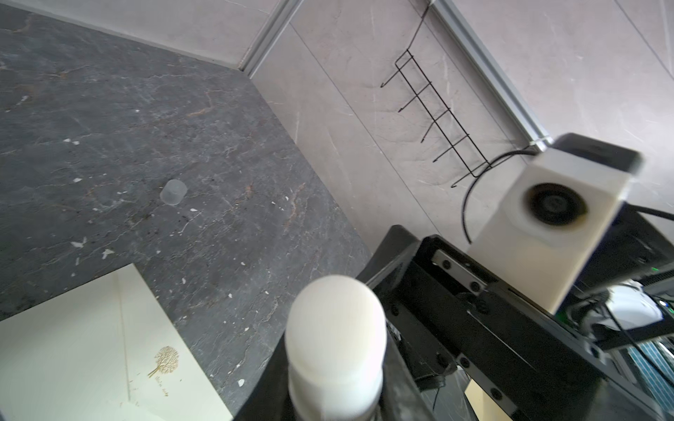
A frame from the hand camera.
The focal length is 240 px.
Find which of point (257, 169) and the envelope located at (84, 347) lies farther from the camera. Answer in a sentence.
=> As for point (257, 169) and the envelope located at (84, 347), the farther away is point (257, 169).
How far from the camera would you say point (324, 239) is? I need it in cm. Answer in a sentence.
=> The depth of point (324, 239) is 55.4 centimeters.
What's farther from the viewpoint: point (432, 242) or point (605, 122)? Answer in a sentence.
=> Between point (432, 242) and point (605, 122), the greater distance from the camera belongs to point (605, 122).
